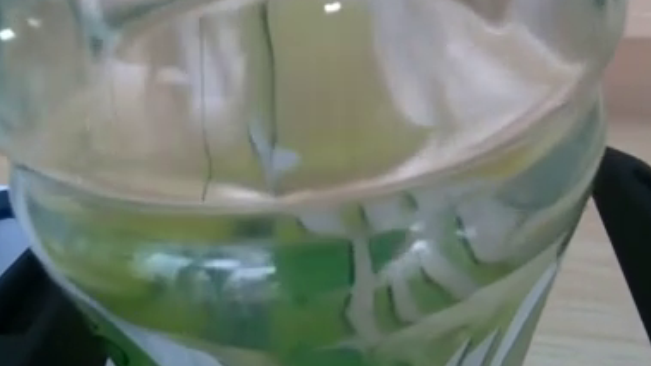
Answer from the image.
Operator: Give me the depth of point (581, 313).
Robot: Point (581, 313) has a depth from the camera of 228 mm.
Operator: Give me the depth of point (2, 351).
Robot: Point (2, 351) has a depth from the camera of 74 mm.
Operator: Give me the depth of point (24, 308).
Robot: Point (24, 308) has a depth from the camera of 83 mm.
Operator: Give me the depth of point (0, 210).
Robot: Point (0, 210) has a depth from the camera of 216 mm.
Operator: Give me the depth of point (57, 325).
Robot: Point (57, 325) has a depth from the camera of 80 mm.
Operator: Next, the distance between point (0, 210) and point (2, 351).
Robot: Point (2, 351) lies at a distance from point (0, 210) of about 165 mm.
